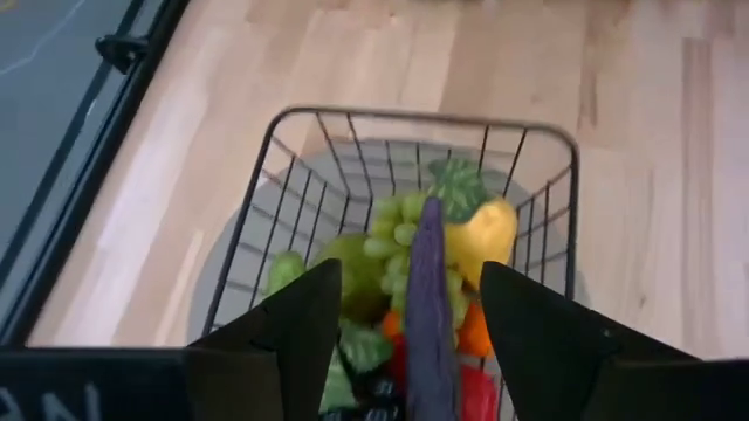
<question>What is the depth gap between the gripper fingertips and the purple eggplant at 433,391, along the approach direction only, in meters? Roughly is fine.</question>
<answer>around 0.10 meters</answer>
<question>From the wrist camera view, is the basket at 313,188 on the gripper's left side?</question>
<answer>yes</answer>
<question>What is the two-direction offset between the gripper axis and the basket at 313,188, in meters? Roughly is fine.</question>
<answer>left: 0.09 meters, down: 0.07 meters</answer>
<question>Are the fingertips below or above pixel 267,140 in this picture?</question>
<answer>below</answer>
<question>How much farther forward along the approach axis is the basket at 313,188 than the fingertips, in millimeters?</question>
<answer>around 321 millimeters</answer>
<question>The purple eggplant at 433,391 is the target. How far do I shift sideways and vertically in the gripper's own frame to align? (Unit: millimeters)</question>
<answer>right: 26 millimeters, down: 138 millimeters</answer>
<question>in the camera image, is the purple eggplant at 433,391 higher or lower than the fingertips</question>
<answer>lower</answer>
